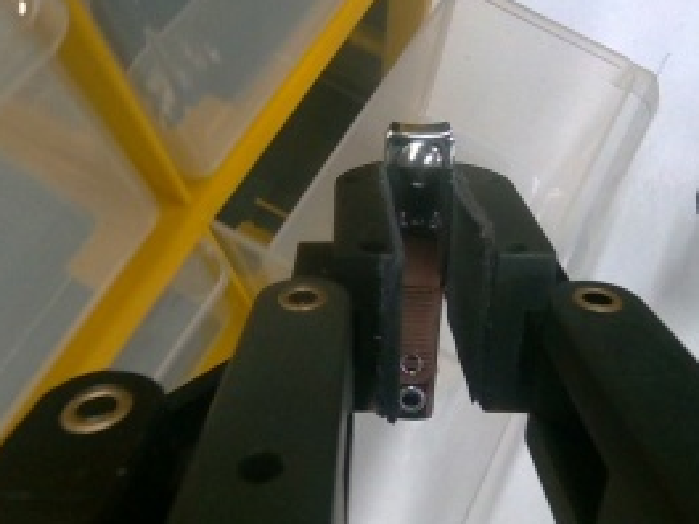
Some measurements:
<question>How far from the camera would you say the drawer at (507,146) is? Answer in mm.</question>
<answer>About 283 mm.</answer>
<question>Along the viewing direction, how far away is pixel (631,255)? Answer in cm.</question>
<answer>Somewhere near 27.2 cm.</answer>
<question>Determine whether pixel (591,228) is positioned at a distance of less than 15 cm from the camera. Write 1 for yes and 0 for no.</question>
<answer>0</answer>
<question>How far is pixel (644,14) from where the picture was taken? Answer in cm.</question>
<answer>Roughly 32.5 cm.</answer>
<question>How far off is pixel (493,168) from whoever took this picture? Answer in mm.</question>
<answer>Close to 286 mm.</answer>
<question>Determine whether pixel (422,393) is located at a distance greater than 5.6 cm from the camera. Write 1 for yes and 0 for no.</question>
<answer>1</answer>
